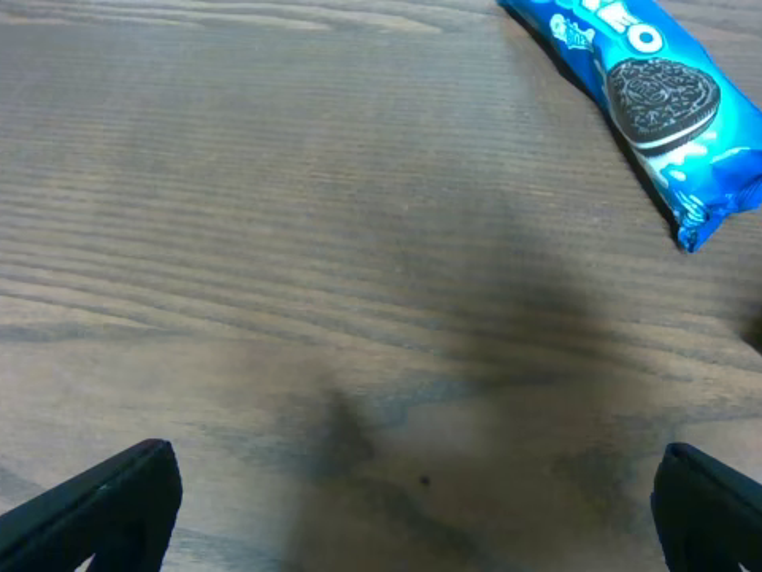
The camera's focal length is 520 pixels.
Input: Is the blue Oreo packet positioned to the left or right of the gripper in this frame? Format: JSON
Output: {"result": "right"}
Input: Along the line the hand is pointing, how far ahead of the fingertips does the blue Oreo packet lie (metres)? Format: JSON
Output: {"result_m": 0.113}
